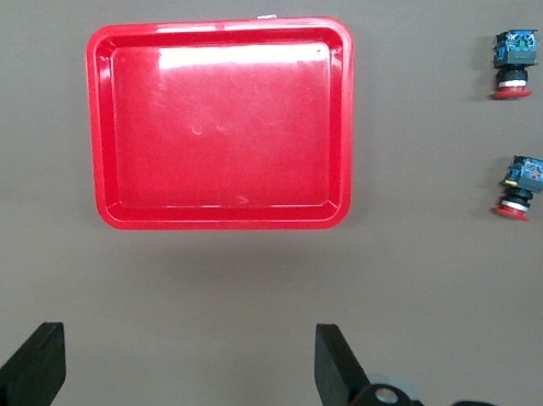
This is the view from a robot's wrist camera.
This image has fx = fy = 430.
the red tray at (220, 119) ahead of fingertips along the approach axis (m) ... 0.420
gripper-frame up/down to the red tray (m) ... 0.098 up
the red tray lateral offset from jaws (m) ... 0.013 right
